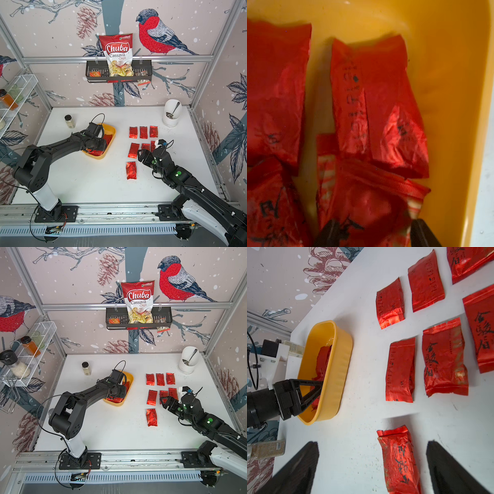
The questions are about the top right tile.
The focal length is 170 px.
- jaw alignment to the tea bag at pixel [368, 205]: 5mm to the left; 12mm up
